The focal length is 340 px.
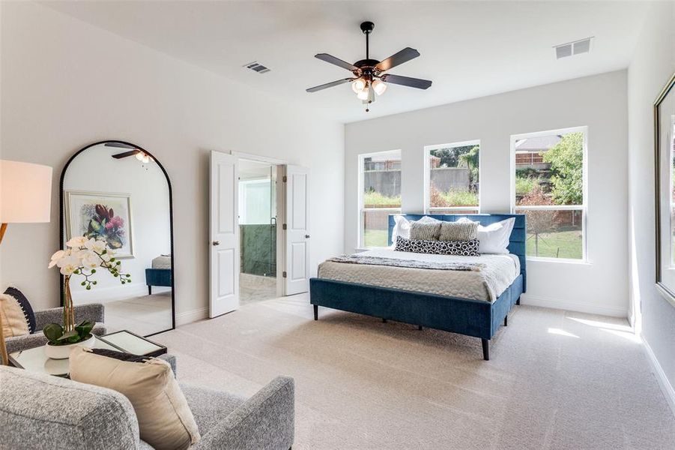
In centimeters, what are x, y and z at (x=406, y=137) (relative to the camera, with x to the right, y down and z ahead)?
(118, -150, 582)

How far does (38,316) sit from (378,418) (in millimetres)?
2548

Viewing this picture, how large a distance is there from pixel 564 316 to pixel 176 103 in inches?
210

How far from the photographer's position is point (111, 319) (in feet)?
10.8

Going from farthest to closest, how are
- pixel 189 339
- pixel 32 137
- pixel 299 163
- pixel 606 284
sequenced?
1. pixel 299 163
2. pixel 606 284
3. pixel 189 339
4. pixel 32 137

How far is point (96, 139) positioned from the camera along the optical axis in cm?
325

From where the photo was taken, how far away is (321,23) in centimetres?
314

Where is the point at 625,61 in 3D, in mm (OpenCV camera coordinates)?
(3293, -1874, 3887)

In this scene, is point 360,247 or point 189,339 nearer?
point 189,339

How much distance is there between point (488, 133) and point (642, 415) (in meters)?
3.88

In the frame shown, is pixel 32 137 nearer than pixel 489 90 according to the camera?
Yes

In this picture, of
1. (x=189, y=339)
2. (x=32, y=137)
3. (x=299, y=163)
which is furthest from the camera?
(x=299, y=163)

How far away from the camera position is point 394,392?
96.1 inches

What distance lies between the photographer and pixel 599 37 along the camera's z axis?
3385mm

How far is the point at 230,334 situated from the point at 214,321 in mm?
548

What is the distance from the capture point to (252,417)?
123 centimetres

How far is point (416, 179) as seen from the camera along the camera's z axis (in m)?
5.72

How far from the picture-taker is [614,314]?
420 cm

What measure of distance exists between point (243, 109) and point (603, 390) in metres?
4.77

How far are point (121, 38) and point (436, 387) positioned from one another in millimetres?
4309

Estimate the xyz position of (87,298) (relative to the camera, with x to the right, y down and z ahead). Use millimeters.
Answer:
(-2310, 674, 3135)

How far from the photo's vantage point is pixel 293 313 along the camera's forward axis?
444 centimetres

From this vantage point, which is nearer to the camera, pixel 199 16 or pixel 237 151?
pixel 199 16
